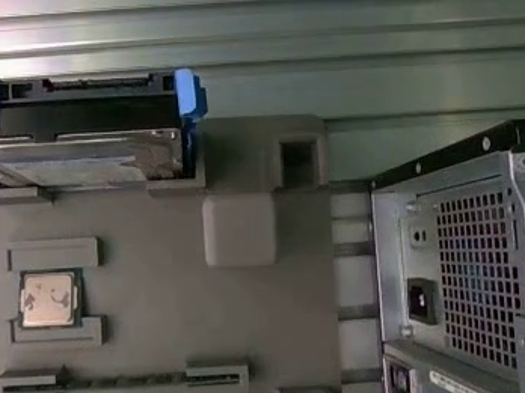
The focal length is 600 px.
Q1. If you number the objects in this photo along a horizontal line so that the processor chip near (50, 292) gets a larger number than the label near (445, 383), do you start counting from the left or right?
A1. right

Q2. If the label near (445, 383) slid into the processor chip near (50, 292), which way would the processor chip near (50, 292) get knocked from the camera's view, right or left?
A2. left

